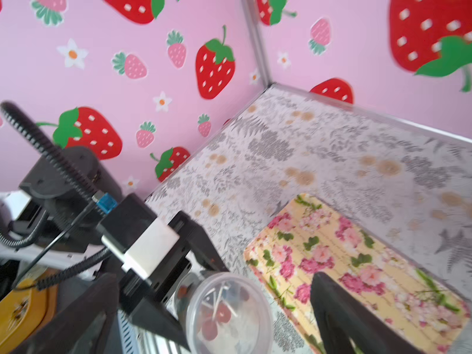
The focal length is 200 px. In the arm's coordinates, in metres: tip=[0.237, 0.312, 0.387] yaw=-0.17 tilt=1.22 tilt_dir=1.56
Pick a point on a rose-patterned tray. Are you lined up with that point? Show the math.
Rose-patterned tray: pixel (309, 241)
Going straight down, the gripper lands at: (300, 341)
Gap right in the picture ≈ 0.062 m
Gap up in the picture ≈ 0.159 m
Picture right, in the arm's axes = (cos(yaw), sin(yaw)) = (cos(-0.17), sin(-0.17)) = (0.986, -0.169)
Picture up, in the arm's axes = (-sin(yaw), cos(yaw)) = (0.169, 0.986)
Move = gap right × picture right + gap up × picture up = 0.062 × (0.986, -0.169) + 0.159 × (0.169, 0.986) = (0.088, 0.146) m
Target = tip + move = (0.237, 0.312) + (0.088, 0.146) = (0.325, 0.458) m
Distance to move = √(0.088² + 0.146²) = 0.170 m
Lined up (within 0.02 m)? 0.170 ≥ 0.02, so no
